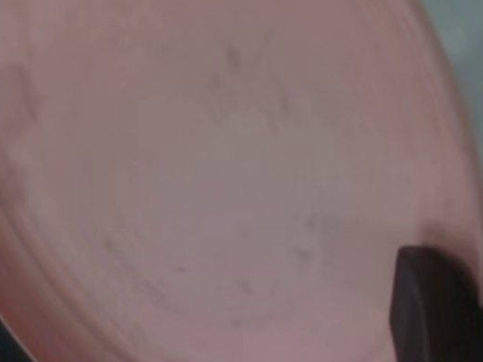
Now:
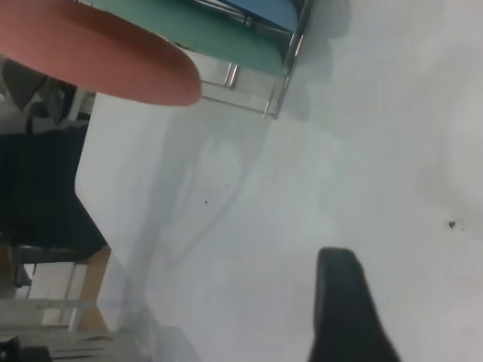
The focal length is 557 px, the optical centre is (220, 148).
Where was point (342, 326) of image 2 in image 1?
on the gripper
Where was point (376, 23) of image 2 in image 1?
out of view
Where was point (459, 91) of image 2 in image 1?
out of view
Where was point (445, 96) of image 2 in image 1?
out of view
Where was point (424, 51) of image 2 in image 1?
out of view
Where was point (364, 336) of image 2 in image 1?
on the gripper
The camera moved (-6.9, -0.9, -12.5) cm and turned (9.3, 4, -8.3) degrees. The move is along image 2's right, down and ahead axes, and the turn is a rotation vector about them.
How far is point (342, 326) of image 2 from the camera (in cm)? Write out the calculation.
Match in image 1: it moves with the camera, so can't triangulate
Depth ≈ 9.2 cm
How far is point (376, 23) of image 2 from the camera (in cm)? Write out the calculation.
Match in image 1: out of view, so can't triangulate
Depth ≈ 41.9 cm
